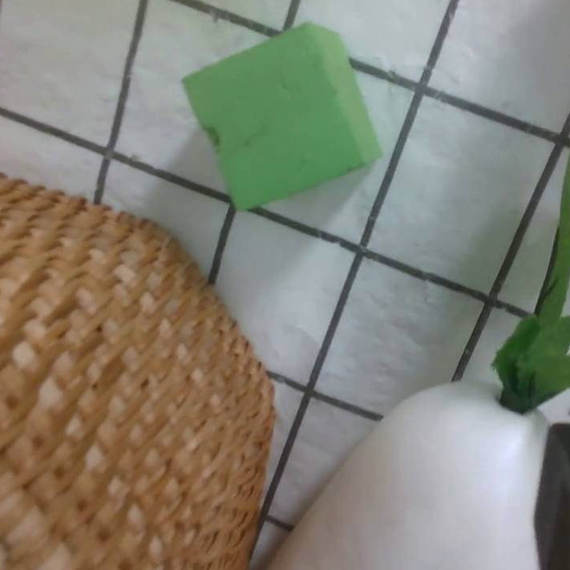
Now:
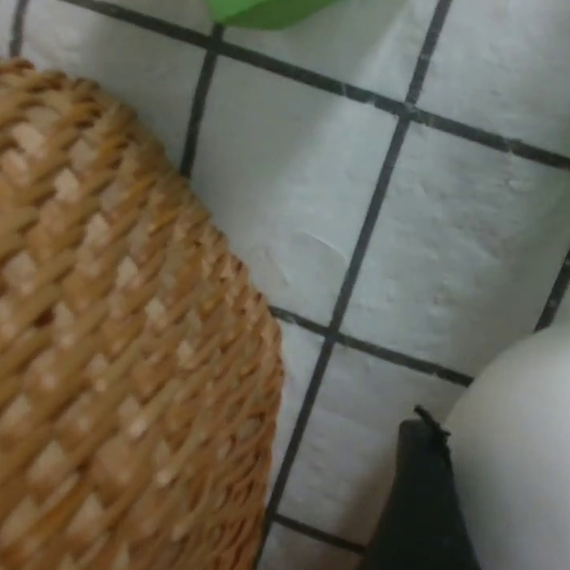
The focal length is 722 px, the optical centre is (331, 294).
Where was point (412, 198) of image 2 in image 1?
[363, 305]
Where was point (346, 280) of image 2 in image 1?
[318, 356]
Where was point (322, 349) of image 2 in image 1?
[302, 402]
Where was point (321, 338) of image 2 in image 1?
[301, 394]
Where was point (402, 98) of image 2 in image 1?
[358, 242]
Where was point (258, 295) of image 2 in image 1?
[259, 364]
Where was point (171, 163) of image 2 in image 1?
[203, 275]
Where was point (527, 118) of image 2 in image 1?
[437, 259]
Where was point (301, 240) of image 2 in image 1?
[288, 328]
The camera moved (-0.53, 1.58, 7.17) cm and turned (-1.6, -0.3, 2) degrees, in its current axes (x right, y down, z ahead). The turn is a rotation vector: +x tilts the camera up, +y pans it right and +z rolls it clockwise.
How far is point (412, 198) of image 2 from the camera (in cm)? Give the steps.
Match in image 1: (363, 305)
Lens distortion: small
Without the rotation = (363, 305) rotated by (1.6, 0.3, -2) degrees = (367, 284)
Disparity in y = 284 - 198 = 86 px
Pixels from centre = 284 - 294 = -10 px
Depth = (focal length * move down - pixels from centre * move ahead) / disparity = (722 * 1.58 - (-10) * 7.17) / 86 = (1140.76 - (-71.7)) / 86 = 1212.46 / 86 = 14.1 cm
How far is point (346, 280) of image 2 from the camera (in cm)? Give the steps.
Match in image 1: (318, 356)
Lens distortion: small
Without the rotation = (318, 356) rotated by (1.6, 0.3, -2) degrees = (324, 336)
Disparity in y = 336 - 280 = 56 px
Pixels from centre = 336 - 294 = 42 px
Depth = (focal length * move down - pixels from centre * move ahead) / disparity = (722 * 1.58 - 42 * 7.17) / 56 = (1140.76 - 301.14) / 56 = 839.62 / 56 = 15.0 cm
